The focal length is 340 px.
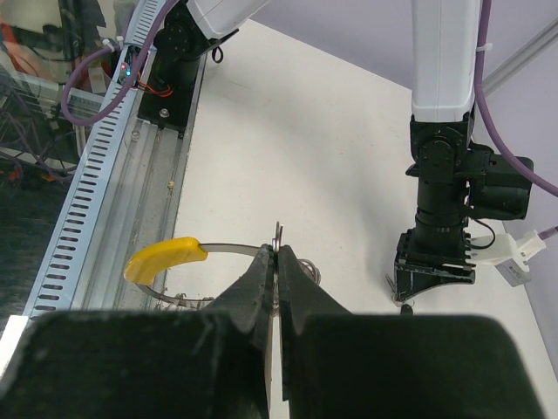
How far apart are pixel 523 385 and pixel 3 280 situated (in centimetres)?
43.9

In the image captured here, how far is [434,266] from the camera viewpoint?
1.482 feet

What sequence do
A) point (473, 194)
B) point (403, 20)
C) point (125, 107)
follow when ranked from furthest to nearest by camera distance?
point (403, 20)
point (125, 107)
point (473, 194)

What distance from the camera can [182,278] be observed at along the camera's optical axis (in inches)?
16.15

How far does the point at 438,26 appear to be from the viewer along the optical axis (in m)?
0.300

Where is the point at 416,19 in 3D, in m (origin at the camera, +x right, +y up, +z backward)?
(0.124, 0.175, -0.306)

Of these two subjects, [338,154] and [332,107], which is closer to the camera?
[338,154]

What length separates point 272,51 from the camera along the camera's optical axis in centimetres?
68.8

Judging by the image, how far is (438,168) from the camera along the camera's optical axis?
37.7 centimetres

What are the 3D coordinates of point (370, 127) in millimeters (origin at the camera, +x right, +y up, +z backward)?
(190, 176, -709)

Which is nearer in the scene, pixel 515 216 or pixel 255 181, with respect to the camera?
pixel 515 216

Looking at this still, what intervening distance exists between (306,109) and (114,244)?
42.3 centimetres

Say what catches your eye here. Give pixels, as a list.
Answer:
- keyring [166, 260]

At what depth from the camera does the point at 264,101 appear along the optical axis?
61.2 cm

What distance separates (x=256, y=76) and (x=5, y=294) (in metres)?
0.505

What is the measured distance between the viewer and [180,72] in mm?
503

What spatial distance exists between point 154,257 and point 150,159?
1.107 feet

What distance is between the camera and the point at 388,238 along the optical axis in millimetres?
585
